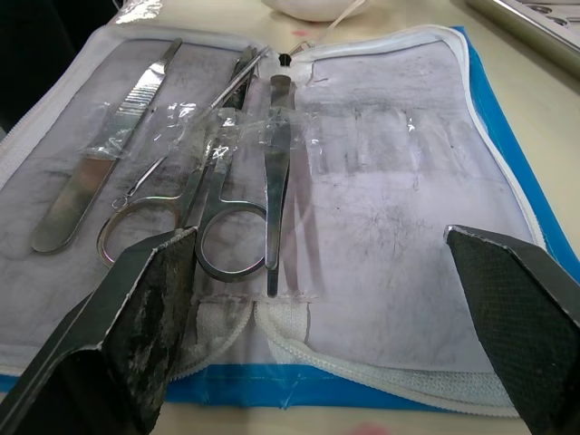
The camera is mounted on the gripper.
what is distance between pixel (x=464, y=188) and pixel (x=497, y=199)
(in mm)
10

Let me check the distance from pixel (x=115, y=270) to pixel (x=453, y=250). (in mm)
84

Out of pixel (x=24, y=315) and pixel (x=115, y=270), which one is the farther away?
pixel (x=24, y=315)

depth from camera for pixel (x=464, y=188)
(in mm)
116

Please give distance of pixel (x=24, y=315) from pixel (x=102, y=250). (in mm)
24

